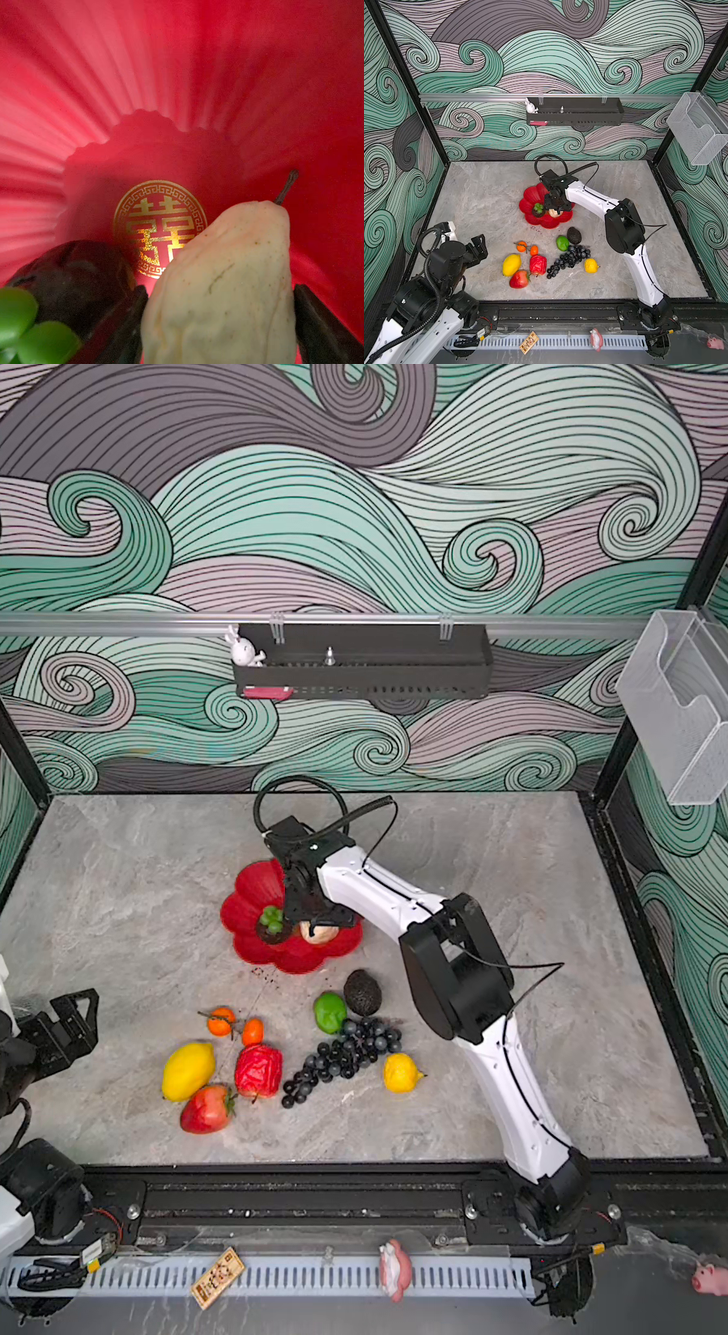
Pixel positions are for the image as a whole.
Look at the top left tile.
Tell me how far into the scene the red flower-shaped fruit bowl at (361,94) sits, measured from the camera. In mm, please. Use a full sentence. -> From the viewpoint of this photo, the red flower-shaped fruit bowl at (361,94) is 60mm away.
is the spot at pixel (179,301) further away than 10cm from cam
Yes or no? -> No
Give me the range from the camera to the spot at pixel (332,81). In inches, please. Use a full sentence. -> Relative to the camera, the spot at pixel (332,81) sits at a depth of 2.6in.
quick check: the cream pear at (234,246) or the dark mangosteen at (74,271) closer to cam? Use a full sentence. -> Comparing how far the cream pear at (234,246) and the dark mangosteen at (74,271) are from the camera, the nearer is the cream pear.
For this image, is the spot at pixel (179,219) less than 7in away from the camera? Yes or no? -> Yes
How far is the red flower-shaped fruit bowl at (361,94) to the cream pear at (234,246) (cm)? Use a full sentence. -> The distance separating the red flower-shaped fruit bowl at (361,94) and the cream pear at (234,246) is roughly 6.9cm.
